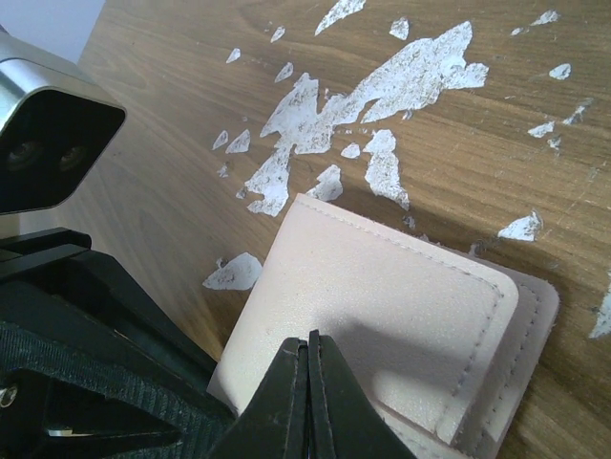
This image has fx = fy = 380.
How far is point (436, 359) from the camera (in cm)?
8.2
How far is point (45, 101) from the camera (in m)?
0.089
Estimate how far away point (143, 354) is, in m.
0.109
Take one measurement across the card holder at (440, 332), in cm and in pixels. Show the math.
Real span ≈ 8.0 cm
Opposite edges: (250, 296), (522, 394)
Apparent span = √((522 - 250)² + (394 - 296)²) = 289 px
